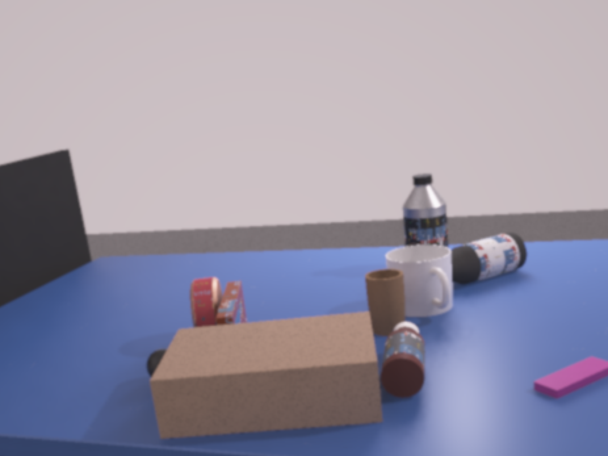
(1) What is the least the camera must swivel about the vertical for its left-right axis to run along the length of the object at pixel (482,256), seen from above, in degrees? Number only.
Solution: 29
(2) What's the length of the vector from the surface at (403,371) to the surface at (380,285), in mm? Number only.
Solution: 179
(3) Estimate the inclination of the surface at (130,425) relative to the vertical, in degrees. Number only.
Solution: 90
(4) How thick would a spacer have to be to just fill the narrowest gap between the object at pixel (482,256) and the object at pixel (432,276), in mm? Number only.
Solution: 17
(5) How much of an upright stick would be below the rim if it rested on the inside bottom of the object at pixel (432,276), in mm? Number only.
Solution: 71
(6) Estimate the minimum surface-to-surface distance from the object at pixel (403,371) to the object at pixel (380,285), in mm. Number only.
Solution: 50
